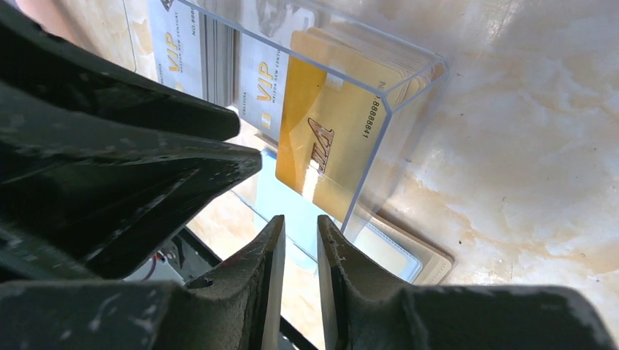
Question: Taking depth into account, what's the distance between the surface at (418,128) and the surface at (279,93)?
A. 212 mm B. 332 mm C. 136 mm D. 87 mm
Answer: D. 87 mm

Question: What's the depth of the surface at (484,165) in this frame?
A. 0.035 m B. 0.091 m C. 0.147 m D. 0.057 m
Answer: C. 0.147 m

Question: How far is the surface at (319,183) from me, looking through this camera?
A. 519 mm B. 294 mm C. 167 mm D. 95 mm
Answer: C. 167 mm

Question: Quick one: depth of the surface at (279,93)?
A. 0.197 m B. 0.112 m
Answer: A. 0.197 m

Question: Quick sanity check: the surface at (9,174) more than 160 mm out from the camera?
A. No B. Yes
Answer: A. No

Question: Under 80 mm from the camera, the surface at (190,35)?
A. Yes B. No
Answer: B. No

